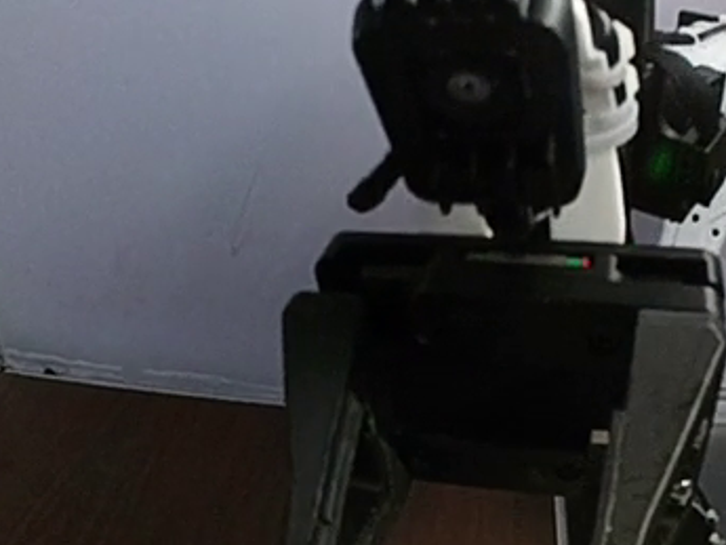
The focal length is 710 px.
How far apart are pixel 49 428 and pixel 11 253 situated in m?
0.23

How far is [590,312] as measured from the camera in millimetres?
145

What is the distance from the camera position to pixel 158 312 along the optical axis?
2.672 ft

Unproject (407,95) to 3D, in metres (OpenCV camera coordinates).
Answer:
(0.007, -0.030, 0.117)

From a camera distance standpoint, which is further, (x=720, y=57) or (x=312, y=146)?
(x=312, y=146)

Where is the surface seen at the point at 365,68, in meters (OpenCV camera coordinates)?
(0.000, -0.034, 0.114)

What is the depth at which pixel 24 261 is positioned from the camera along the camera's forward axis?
0.81 m

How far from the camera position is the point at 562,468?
0.17 meters

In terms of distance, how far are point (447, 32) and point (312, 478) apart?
87 mm

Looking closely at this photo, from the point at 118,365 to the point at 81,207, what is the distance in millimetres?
216

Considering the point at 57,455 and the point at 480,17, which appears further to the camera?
the point at 57,455

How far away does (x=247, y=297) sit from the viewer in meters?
0.78

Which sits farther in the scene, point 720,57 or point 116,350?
point 116,350

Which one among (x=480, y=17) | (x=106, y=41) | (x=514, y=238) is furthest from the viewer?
(x=106, y=41)

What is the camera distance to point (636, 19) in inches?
7.52

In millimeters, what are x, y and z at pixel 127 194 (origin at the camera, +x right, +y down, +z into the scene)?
(-258, -85, 747)

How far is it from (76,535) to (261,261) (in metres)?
0.34

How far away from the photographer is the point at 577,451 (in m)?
0.17

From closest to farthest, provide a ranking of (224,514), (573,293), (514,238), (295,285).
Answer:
(573,293), (514,238), (224,514), (295,285)

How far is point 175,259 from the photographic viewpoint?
2.545 feet

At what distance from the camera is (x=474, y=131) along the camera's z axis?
0.12m

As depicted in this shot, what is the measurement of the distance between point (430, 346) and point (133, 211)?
2.146ft

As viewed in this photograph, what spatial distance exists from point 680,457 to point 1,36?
2.544ft
